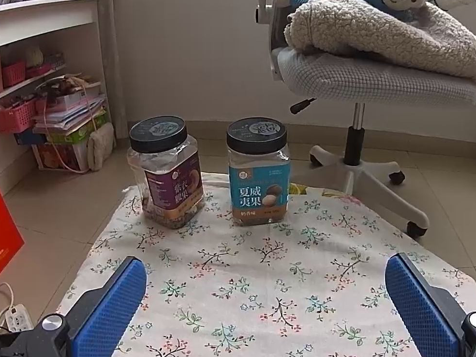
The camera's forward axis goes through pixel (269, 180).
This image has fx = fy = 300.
camera frame is x right, y down, z forward. where is the snack jar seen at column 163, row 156, in cm? Answer: [-15.1, -3.0, 42.2]
